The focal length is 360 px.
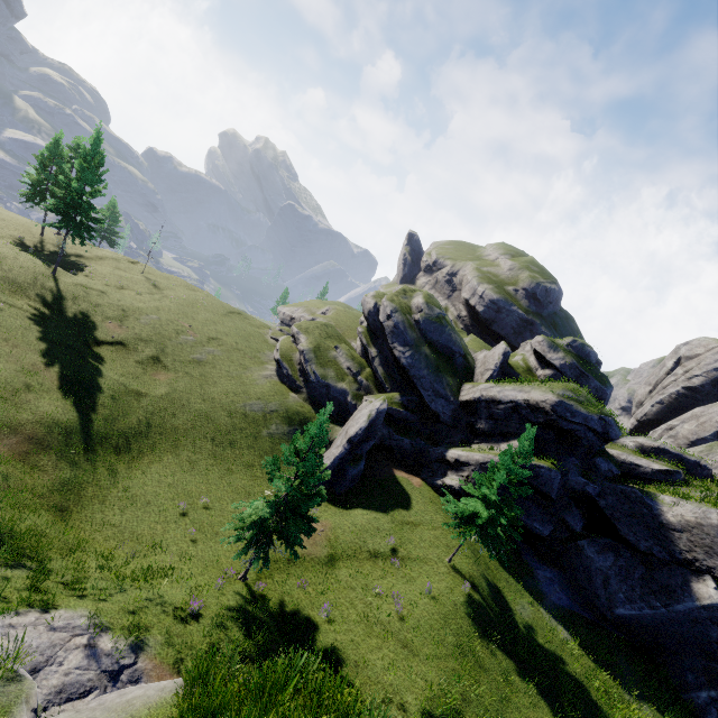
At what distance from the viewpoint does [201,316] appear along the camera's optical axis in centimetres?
4716

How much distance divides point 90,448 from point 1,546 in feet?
34.6

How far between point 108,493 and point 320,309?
136 feet

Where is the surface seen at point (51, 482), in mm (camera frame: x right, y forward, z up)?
(-17210, 20062, -6928)

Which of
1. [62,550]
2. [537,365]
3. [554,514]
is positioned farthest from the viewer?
[537,365]

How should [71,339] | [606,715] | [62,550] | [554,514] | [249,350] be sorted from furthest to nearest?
[249,350]
[71,339]
[554,514]
[606,715]
[62,550]

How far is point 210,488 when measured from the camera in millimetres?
26078

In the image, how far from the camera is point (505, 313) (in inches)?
2146

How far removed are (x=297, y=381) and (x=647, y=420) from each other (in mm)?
54111

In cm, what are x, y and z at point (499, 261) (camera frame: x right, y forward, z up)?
(2571, 6556, 1772)

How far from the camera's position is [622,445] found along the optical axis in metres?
30.0

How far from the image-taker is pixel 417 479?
32625 millimetres

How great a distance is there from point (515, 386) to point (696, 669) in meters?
20.6

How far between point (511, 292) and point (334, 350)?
3261cm

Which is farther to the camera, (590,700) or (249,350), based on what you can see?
(249,350)

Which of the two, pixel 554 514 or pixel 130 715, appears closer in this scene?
pixel 130 715

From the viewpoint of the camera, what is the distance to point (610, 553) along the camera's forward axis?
26484mm

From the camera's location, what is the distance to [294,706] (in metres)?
6.71

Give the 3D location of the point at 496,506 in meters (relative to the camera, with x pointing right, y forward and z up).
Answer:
(8.48, 22.14, -9.10)

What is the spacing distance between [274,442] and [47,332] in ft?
67.2

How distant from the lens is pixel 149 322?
3934 cm

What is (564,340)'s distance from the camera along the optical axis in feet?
121
